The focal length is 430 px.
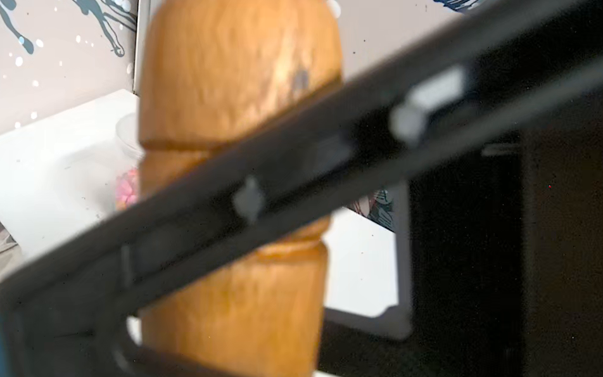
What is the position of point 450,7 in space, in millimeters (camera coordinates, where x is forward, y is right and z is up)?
(550, 158, 186)

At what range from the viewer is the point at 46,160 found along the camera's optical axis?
1.595 ft

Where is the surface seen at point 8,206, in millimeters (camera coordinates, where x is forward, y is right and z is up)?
(407, -314, -16)

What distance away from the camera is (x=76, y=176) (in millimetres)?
482

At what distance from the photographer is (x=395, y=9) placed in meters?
0.571

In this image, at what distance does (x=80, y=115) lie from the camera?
589mm

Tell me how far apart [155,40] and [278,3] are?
0.016 metres

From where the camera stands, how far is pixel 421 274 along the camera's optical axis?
0.285 ft

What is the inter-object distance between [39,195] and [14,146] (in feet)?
0.336

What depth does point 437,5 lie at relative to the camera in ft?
1.815

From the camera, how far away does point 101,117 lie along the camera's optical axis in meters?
0.602

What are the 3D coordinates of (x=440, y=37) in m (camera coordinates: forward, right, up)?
(0.042, 0.011, 0.012)

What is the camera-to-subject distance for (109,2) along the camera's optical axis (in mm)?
637

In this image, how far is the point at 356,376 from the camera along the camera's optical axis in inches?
3.45
